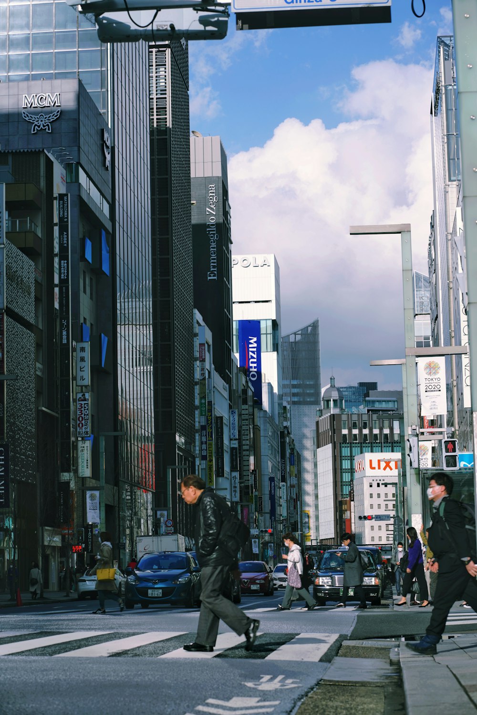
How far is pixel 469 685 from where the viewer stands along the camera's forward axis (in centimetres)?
757

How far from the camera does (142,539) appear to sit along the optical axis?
56.4 meters

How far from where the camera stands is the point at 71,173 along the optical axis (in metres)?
71.7

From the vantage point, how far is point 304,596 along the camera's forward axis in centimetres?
2447

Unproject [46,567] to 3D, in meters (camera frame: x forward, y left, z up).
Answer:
(60.97, 10.49, -11.49)

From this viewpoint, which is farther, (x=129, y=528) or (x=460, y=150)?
(x=129, y=528)

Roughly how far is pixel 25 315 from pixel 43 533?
11.4m

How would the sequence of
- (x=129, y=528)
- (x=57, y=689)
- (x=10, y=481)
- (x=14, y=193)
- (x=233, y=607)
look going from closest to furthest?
1. (x=57, y=689)
2. (x=233, y=607)
3. (x=10, y=481)
4. (x=14, y=193)
5. (x=129, y=528)

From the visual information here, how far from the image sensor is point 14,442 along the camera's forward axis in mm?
54750

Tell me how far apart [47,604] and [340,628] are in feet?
71.1

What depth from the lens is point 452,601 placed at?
33.4 ft

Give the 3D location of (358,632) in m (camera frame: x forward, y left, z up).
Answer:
(14.85, -1.60, -3.66)

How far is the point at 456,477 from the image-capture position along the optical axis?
29.8 meters

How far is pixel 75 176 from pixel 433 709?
67.6m

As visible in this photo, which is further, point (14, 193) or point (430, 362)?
point (14, 193)

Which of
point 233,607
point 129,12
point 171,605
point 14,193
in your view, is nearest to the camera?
point 233,607

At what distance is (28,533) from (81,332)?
17.1 meters

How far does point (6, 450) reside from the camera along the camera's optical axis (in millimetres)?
43781

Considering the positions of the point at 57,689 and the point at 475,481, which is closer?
the point at 57,689

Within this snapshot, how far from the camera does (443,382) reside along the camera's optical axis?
3341 centimetres

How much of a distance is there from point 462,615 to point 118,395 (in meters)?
58.4

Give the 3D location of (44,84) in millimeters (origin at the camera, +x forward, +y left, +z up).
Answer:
(74625, 12967, 18247)

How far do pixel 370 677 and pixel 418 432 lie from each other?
22.3 metres
